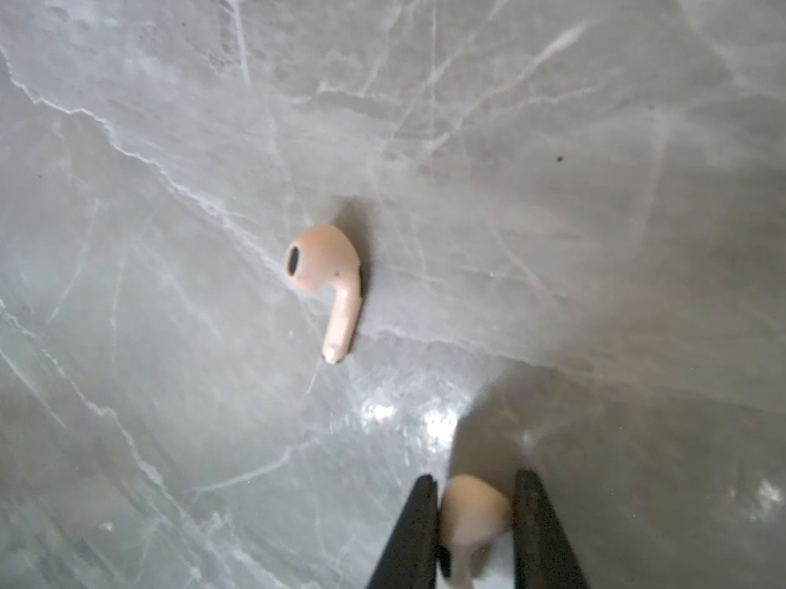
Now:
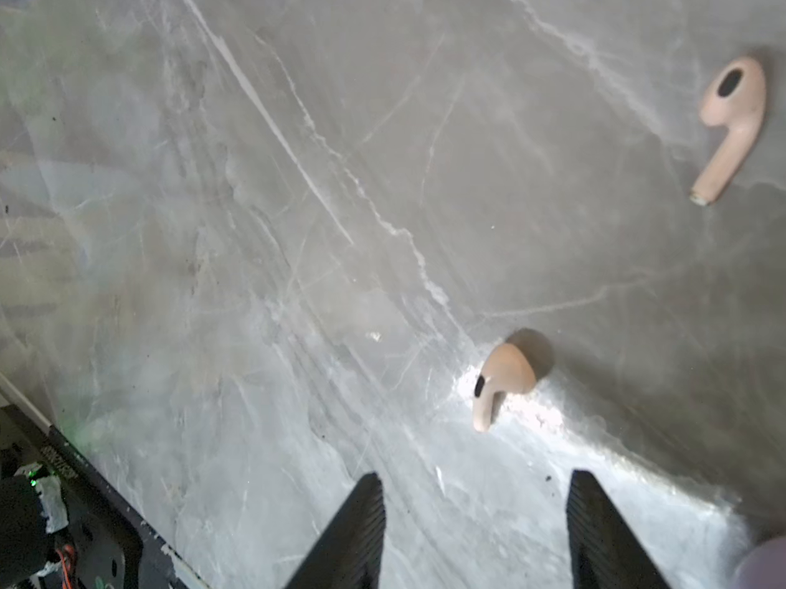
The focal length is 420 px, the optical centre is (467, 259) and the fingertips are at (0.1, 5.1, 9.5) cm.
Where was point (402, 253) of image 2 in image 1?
[112, 434]
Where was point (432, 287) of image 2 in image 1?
[146, 467]
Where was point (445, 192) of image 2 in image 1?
[135, 366]
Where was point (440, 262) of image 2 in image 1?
[146, 440]
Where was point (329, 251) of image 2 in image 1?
[47, 440]
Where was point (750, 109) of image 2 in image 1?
[332, 275]
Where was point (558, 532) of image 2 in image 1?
out of view
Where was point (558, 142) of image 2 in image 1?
[217, 304]
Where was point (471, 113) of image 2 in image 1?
[139, 281]
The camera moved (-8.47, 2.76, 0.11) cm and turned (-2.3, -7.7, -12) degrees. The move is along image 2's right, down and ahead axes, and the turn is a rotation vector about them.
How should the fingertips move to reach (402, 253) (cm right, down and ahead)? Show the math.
Same point in image 1: (112, 434)
Lens distortion: small
With the camera's turn undone = (112, 434) rotated by (2.3, 7.7, 12) degrees = (180, 335)
Parallax in x = 180 - 402 = -222 px
Pixels from centre = 180 - 467 = -287 px
Depth = (focal length × move right - pixels from centre × move ahead) / parallax = (420 × (-8.47) - (-287) × 0.11) / (-222) = (-3557.4 - (-31.57)) / (-222) = -3525.83 / (-222) = 15.9 cm
Right of the camera = (x - centre x) × depth / focal length = (402 - 467) × 15.9 / 420 = -2.5 cm
Down from the camera = (y - centre y) × depth / focal length = (253 - 259) × 15.9 / 420 = -0.2 cm
From the fingertips = (right, down, depth) - fingertips = (-2.5, -0.2, 15.9) - (0.1, 5.1, 9.5) = (-2.6, -5.3, 6.4) cm
Between the fingers? no
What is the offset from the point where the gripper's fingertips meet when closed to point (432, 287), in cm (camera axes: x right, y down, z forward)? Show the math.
Same point in image 1: (146, 467)
Lens distortion: small
With the camera's turn undone = (146, 467) rotated by (2.3, 7.7, 12) degrees = (202, 371)
Parallax in x = 202 - 432 = -230 px
Pixels from centre = 202 - 467 = -265 px
Depth = (focal length × move right - pixels from centre × move ahead) / parallax = (420 × (-8.47) - (-265) × 0.11) / (-230) = (-3557.4 - (-29.15)) / (-230) = -3528.25 / (-230) = 15.3 cm
Right of the camera = (x - centre x) × depth / focal length = (432 - 467) × 15.3 / 420 = -1.3 cm
Down from the camera = (y - centre y) × depth / focal length = (287 - 259) × 15.3 / 420 = 1.0 cm
From the fingertips = (right, down, depth) - fingertips = (-1.3, 1.0, 15.3) - (0.1, 5.1, 9.5) = (-1.4, -4.1, 5.8) cm
Between the fingers? no
